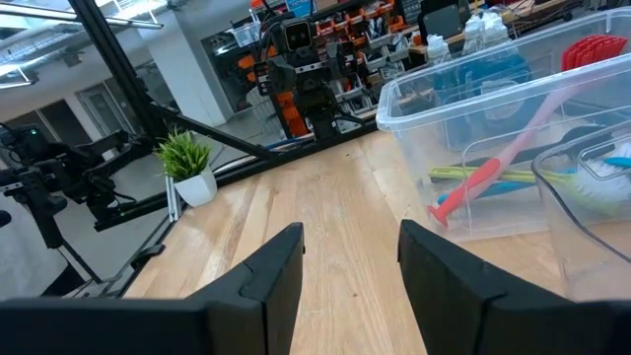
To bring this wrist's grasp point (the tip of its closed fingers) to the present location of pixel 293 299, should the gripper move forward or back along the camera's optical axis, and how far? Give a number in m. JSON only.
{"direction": "back", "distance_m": 0.023}

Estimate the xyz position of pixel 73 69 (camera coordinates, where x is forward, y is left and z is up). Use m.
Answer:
(4.263, 3.289, 1.486)

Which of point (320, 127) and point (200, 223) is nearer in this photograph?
point (200, 223)

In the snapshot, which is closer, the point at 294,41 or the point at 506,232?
the point at 506,232

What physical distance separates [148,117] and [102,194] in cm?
25.8

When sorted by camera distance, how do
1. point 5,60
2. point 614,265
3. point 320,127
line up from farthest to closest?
point 5,60 → point 320,127 → point 614,265

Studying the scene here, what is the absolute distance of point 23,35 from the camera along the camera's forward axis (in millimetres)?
3777

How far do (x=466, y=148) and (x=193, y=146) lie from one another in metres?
0.569

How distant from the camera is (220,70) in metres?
4.613

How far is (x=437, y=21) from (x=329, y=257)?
7.247 ft

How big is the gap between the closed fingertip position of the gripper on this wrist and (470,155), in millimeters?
208

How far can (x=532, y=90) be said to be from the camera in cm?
22.6

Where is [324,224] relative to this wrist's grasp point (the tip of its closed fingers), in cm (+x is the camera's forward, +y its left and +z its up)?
(34.4, -0.1, -4.5)

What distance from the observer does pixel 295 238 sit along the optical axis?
9.0 centimetres

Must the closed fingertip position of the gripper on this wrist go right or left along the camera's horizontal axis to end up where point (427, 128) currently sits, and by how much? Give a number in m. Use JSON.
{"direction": "right", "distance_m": 0.080}

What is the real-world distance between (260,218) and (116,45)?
1.588 feet

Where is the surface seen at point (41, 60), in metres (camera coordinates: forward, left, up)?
(4.151, 3.615, 1.562)

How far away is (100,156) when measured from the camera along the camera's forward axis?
75.3cm

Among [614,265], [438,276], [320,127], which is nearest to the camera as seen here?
[438,276]

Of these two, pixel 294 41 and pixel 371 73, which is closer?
pixel 294 41

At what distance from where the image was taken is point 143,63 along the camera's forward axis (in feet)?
15.263

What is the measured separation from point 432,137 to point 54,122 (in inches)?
215.98

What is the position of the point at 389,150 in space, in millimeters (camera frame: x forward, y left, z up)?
(608, -139, 55)

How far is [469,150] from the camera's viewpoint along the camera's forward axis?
26.9 cm

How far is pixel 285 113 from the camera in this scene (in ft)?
9.121

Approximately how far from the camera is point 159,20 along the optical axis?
4.520m

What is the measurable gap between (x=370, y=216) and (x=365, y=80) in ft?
6.664
